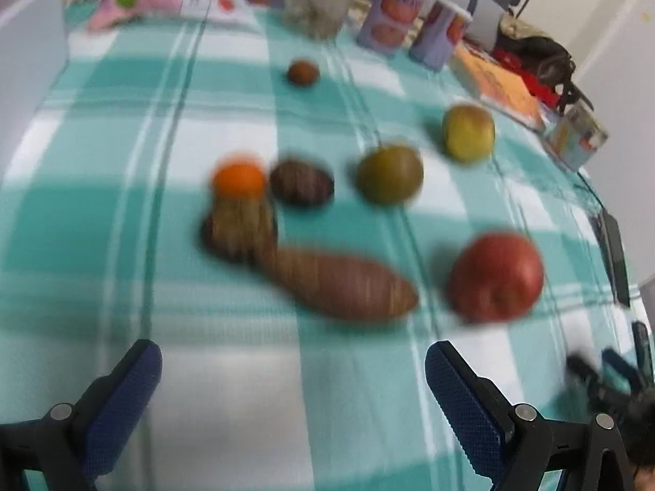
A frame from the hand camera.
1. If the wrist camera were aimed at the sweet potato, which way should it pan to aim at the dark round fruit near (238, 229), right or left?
left
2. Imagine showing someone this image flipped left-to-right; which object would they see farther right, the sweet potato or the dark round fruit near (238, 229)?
the dark round fruit
